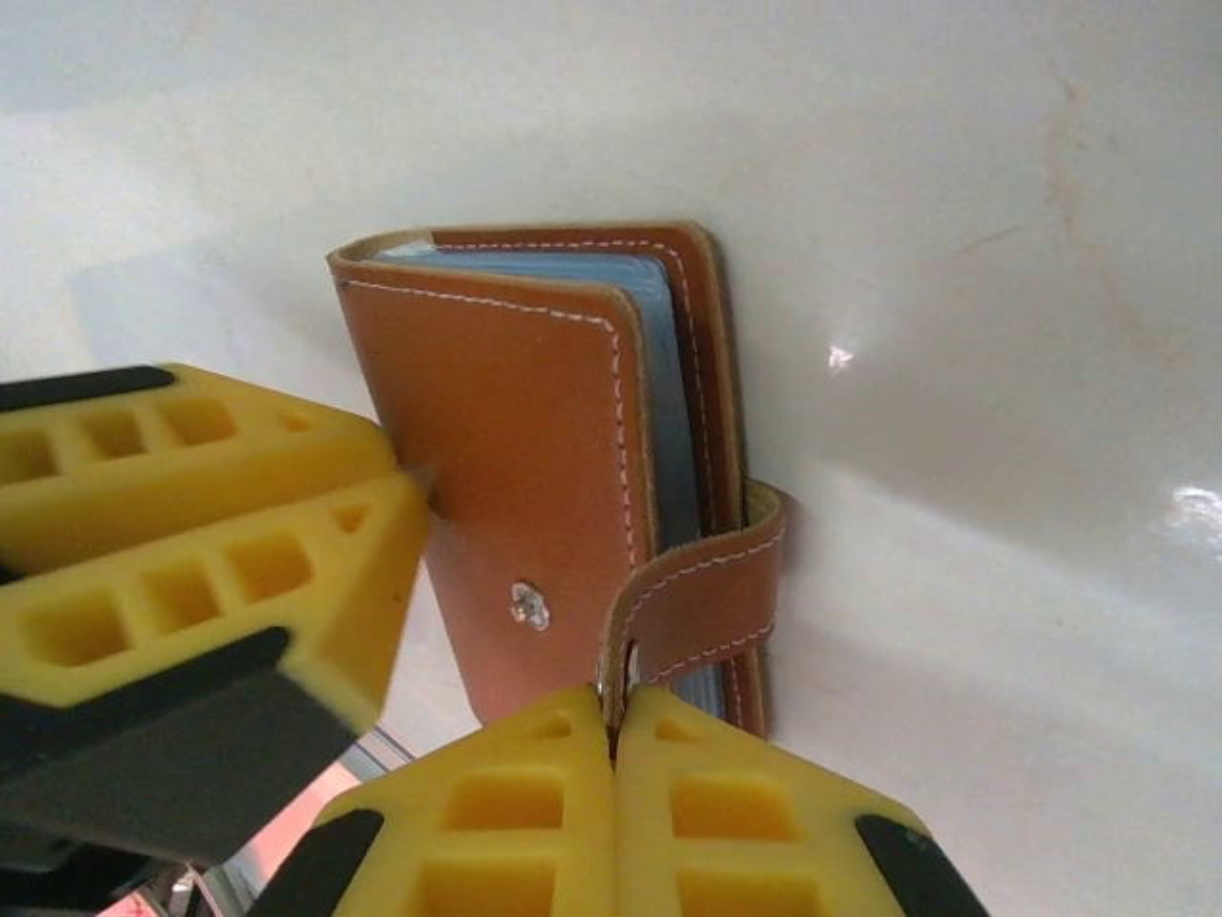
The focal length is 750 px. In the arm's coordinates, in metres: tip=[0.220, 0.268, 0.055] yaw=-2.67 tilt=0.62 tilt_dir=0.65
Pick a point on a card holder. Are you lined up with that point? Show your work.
Card holder: at (516, 390)
Where the gripper would land, going straight down: (682, 651)
Error right in the image ~ -0.031 m
Error up in the image ~ 0.030 m
Image right, in the arm's axes = (cos(yaw), sin(yaw)) = (cos(-2.67), sin(-2.67)) = (-0.891, -0.454)
Image up, in the arm's axes = (-sin(yaw), cos(yaw)) = (0.454, -0.891)
Move = error right * image right + error up * image up = -0.031 * (-0.891, -0.454) + 0.030 * (0.454, -0.891) = (0.041, -0.013) m
New position = tip + move = (0.220, 0.268) + (0.041, -0.013) = (0.261, 0.255) m
Length of the move = sqrt(0.041**2 + (-0.013)**2) = 0.043 m
Lined up (within 0.02 m)? 0.043 >= 0.02, so no
